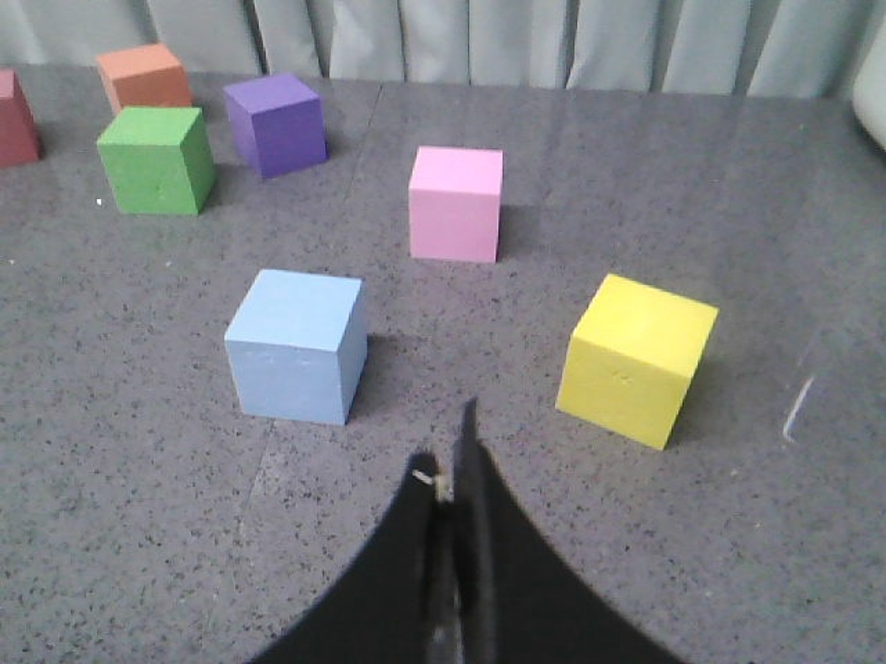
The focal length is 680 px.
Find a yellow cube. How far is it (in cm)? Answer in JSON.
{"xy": [638, 339], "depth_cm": 35.0}
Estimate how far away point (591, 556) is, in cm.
32.4
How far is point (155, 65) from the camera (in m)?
0.590
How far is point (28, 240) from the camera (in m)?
0.502
